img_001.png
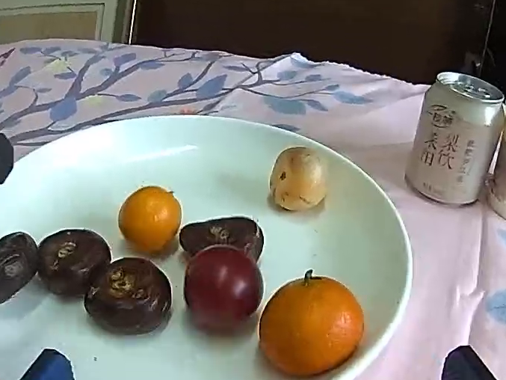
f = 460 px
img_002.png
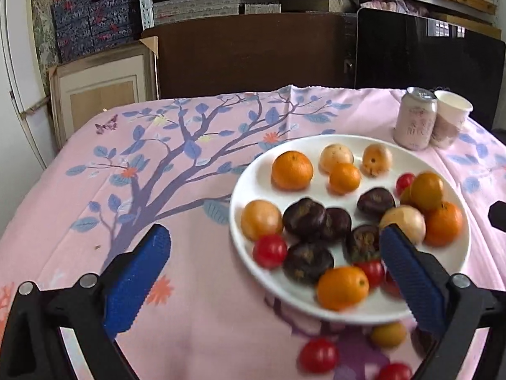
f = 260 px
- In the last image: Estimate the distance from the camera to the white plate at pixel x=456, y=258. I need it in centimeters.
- It's about 18.4cm away.
